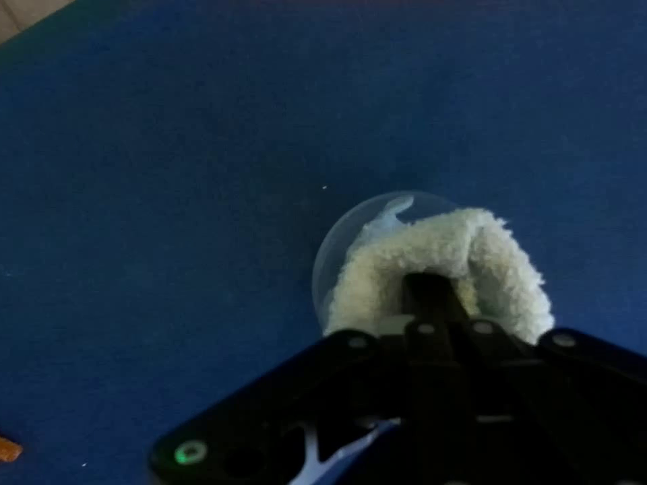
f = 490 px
[request] By how much does the camera's distance to the surface at column 619, row 228 exceed its distance to the pale small blue towel at column 424, row 241? Use a full sentence.
[reply] The camera's distance to the surface at column 619, row 228 is greater than its distance to the pale small blue towel at column 424, row 241 by 9.7 cm.
[request] Camera-to-surface at column 505, row 157 range? Use a full sentence.
[reply] In this image, the depth of the surface at column 505, row 157 is roughly 26.0 cm.
[request] Okay, the surface at column 573, row 340 versus the surface at column 15, row 357: which one's closer to the camera? Use a full sentence.
[reply] Measured from the camera, the closer of the surface at column 573, row 340 and the surface at column 15, row 357 is the surface at column 573, row 340.
